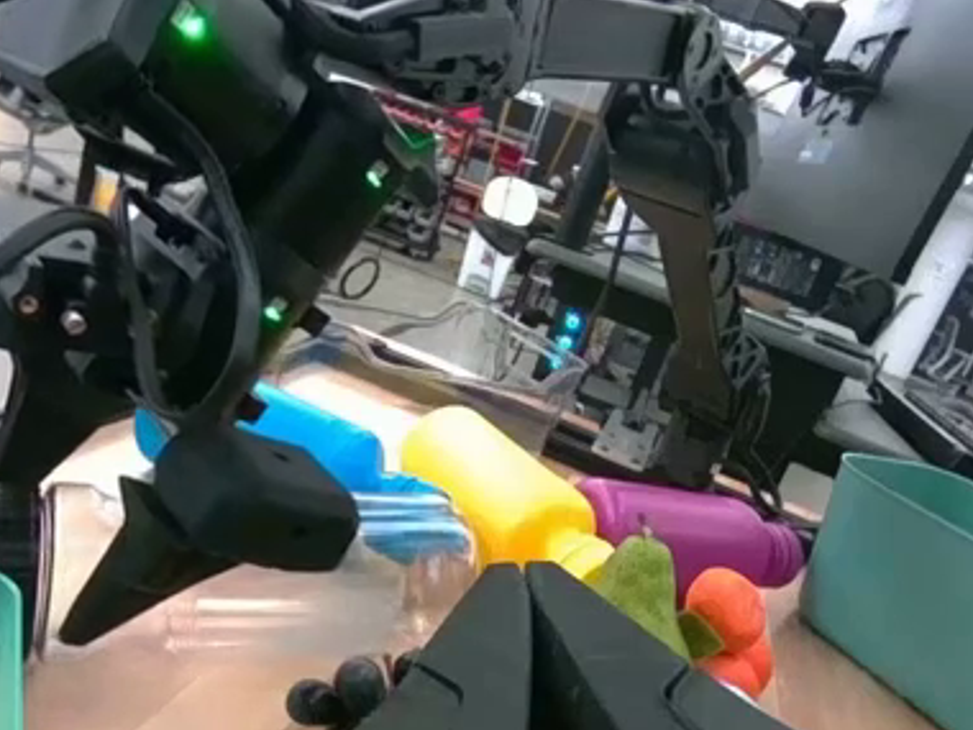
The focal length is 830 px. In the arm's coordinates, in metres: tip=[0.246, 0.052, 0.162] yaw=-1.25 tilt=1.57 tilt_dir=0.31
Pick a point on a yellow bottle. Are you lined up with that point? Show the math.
Yellow bottle: pixel (531, 516)
Going straight down, the gripper lands: below the image
Offset right in the image ≈ 0.078 m
Offset up in the image ≈ 0.329 m
Image right, in the arm's axes = (cos(yaw), sin(yaw)) = (cos(-1.25), sin(-1.25)) = (0.315, -0.949)
Image up, in the arm's axes = (-sin(yaw), cos(yaw)) = (0.949, 0.315)
Move = offset right · image right + offset up · image up = 0.078 · (0.315, -0.949) + 0.329 · (0.949, 0.315) = (0.337, 0.030) m
Goal = tip + move = (0.246, 0.052) + (0.337, 0.030) = (0.583, 0.082) m
Length of the move = √(0.337² + 0.030²) = 0.338 m
Lined up (within 0.02 m)? 0.338 ≥ 0.02, so no
